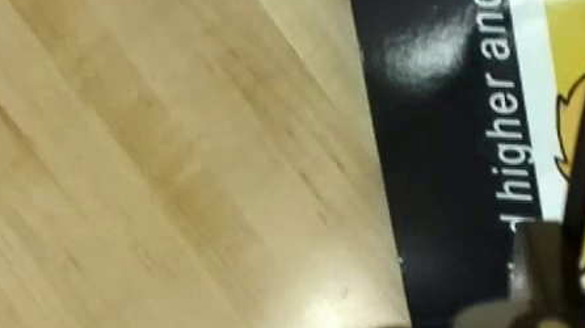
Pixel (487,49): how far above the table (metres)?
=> 0.015
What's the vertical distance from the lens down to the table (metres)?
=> 0.317
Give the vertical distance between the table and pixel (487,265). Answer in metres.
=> 0.015
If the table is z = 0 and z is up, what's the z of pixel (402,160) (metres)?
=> 0.016
